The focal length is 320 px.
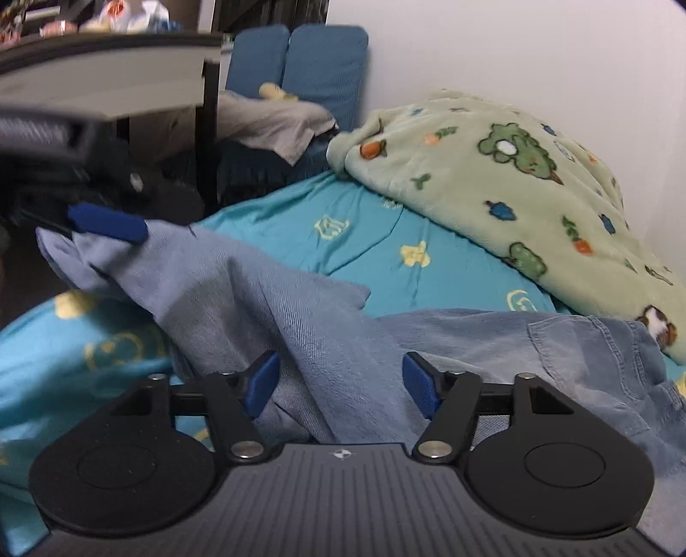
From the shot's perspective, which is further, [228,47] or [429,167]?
[228,47]

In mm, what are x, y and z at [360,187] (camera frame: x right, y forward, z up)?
(34, 651, 197)

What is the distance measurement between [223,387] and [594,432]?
0.319 ft

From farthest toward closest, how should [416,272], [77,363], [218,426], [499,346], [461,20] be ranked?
[461,20]
[416,272]
[499,346]
[77,363]
[218,426]

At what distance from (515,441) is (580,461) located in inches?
0.64

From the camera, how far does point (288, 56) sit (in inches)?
41.78

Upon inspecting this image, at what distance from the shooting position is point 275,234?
0.433 m

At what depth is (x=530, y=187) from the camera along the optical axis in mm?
499

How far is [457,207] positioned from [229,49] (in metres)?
1.523

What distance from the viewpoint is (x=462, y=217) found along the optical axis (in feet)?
1.662

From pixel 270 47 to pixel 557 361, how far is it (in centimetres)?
142.3

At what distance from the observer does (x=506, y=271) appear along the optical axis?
0.444 meters

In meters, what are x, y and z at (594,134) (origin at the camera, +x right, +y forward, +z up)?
(0.855, 0.757, 0.502)

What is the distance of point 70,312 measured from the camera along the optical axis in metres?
0.235

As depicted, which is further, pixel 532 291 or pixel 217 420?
pixel 532 291

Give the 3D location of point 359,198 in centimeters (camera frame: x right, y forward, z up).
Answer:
(2.8, 58.7, 15.5)

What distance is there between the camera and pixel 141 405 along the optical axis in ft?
0.237

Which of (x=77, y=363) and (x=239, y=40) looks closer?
(x=77, y=363)

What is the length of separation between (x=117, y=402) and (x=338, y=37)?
1.332m

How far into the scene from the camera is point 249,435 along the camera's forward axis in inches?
2.42

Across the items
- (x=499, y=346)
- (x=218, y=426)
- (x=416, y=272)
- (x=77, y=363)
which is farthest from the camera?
(x=416, y=272)

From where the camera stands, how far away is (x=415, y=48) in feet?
3.042

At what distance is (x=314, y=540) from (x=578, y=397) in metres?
0.266
